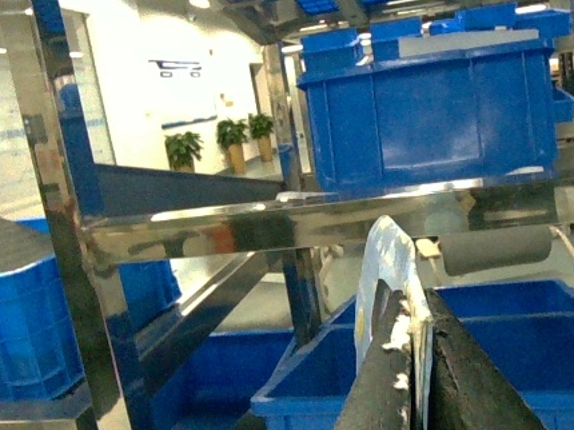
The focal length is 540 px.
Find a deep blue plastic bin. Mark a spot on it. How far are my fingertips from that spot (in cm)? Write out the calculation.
Where the fingertips would meet: pixel (412, 311), depth ~ 10.0 cm
Deep blue plastic bin: pixel (423, 118), depth ~ 74.1 cm
Forward = object depth - fingertip depth = 74.1 - 10.0 = 64.1 cm
Right of the fingertips ~ 7.0 cm
Down from the fingertips ~ -12.1 cm
Total distance = sqrt(forward**2 + right**2 + down**2) = sqrt(64.1**2 + 7.0**2 + (-12.1)**2) = 65.6 cm
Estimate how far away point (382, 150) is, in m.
0.76
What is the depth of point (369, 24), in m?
1.13
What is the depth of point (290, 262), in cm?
127.9
